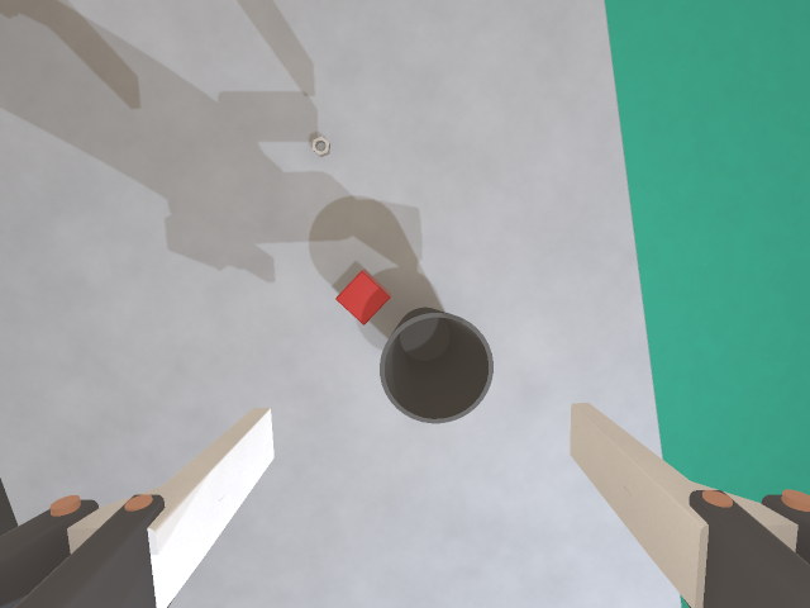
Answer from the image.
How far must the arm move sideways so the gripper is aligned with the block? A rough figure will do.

I'd say 4 cm left.

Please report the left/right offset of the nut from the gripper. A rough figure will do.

8 cm left, roughly.

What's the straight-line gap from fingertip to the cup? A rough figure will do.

It's 19 cm.

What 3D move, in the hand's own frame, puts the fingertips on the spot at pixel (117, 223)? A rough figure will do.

25 cm left, 9 cm up and 19 cm forward.

